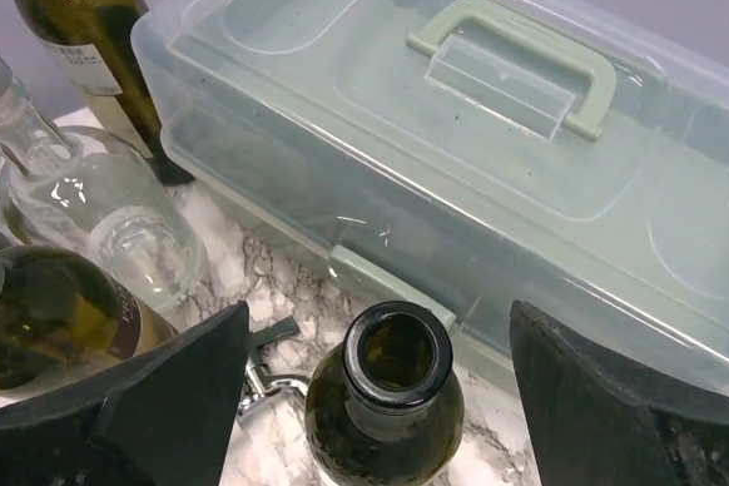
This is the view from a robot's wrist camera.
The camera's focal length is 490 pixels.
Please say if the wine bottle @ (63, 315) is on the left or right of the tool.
left
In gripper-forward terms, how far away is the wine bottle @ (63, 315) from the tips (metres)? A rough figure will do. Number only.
0.04
